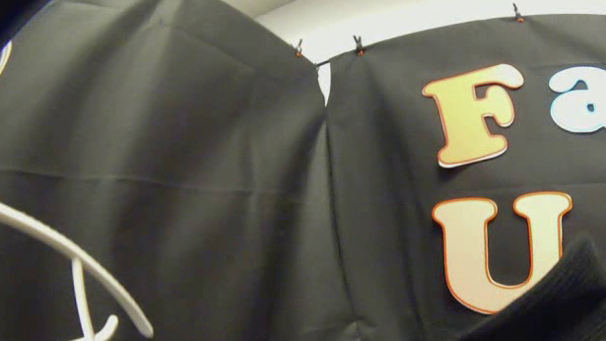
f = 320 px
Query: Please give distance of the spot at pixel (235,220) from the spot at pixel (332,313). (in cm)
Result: ~36.1 cm.
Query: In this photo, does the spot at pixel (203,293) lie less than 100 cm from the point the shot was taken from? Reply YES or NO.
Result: YES.
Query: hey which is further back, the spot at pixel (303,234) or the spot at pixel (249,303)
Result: The spot at pixel (303,234).
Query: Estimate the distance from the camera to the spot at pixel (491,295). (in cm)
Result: ~51.3 cm.
